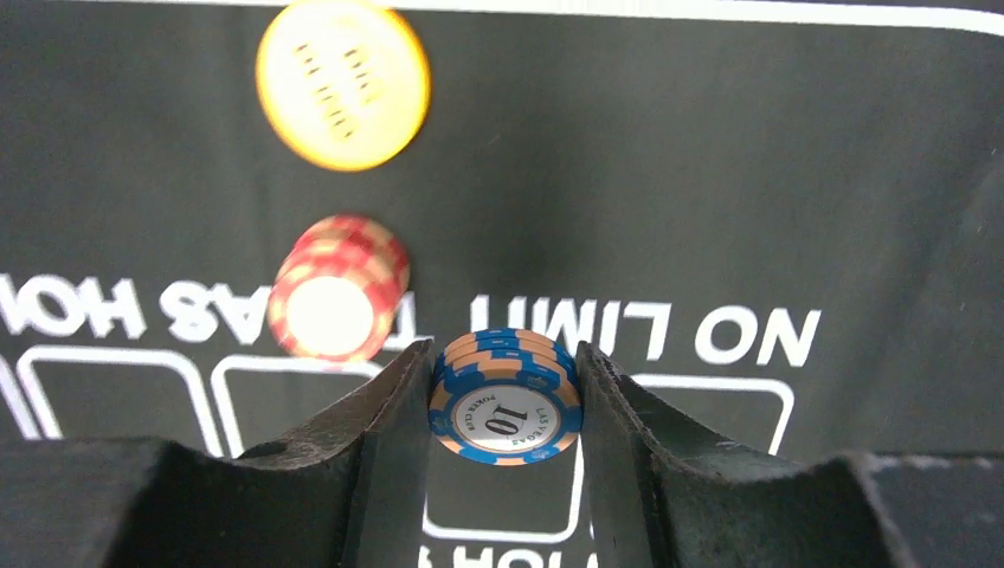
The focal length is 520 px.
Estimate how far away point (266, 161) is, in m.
0.165
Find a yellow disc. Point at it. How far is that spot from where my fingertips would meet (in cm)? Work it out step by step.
Where the fingertips would meet: pixel (504, 382), depth ~ 14.8 cm
Yellow disc: pixel (343, 64), depth ~ 14.7 cm
Ahead = object depth - fingertip depth = 14.7 - 14.8 = -0.1 cm
Right of the fingertips ~ -4.6 cm
Down from the fingertips ~ -9.1 cm
Straight-line distance = sqrt(ahead**2 + right**2 + down**2) = sqrt((-0.1)**2 + (-4.6)**2 + (-9.1)**2) = 10.2 cm
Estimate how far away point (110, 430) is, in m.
0.218
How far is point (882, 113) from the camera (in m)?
0.153
